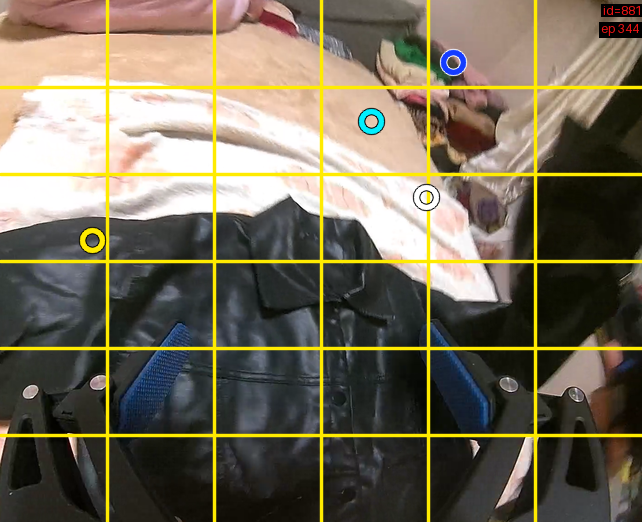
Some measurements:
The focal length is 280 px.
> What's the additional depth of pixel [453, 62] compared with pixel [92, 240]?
about 107 cm
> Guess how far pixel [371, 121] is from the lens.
about 84 cm
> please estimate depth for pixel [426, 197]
about 71 cm
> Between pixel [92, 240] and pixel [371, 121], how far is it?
about 87 cm
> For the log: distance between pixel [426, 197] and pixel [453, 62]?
about 127 cm
